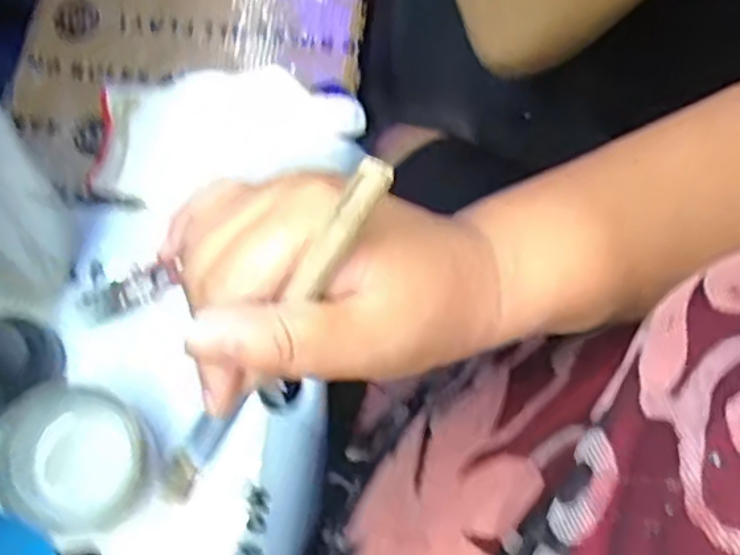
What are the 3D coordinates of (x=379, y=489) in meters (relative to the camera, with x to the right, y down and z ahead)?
(0.005, 0.101, 0.368)

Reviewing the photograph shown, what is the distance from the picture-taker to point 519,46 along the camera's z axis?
50.5 centimetres

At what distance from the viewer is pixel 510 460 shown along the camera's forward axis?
1.038 feet

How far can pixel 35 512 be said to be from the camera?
43.1 centimetres

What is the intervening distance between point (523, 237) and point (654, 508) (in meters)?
0.107

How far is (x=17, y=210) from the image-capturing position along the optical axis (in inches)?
17.27

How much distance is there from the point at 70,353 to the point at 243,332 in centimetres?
30.3

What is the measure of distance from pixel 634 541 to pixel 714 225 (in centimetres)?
13.4

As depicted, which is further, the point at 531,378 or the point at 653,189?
the point at 531,378

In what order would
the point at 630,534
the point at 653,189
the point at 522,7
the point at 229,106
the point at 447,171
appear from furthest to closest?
1. the point at 447,171
2. the point at 229,106
3. the point at 522,7
4. the point at 653,189
5. the point at 630,534

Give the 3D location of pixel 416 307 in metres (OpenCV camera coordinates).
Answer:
(0.015, 0.010, 0.248)

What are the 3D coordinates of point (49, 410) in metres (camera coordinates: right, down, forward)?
(-0.186, 0.077, 0.441)

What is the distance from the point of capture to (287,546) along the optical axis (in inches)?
18.40

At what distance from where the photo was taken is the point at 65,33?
573 millimetres

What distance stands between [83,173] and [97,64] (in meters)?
0.091

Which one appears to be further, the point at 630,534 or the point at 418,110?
the point at 418,110

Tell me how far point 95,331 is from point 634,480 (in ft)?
1.195

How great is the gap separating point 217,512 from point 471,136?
1.471 feet

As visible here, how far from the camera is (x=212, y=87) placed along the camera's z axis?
1.795 ft

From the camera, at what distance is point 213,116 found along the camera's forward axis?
1.755ft

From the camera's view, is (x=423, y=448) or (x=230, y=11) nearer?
(x=423, y=448)

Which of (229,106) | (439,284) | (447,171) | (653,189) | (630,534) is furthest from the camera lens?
(447,171)

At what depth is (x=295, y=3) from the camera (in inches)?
23.17
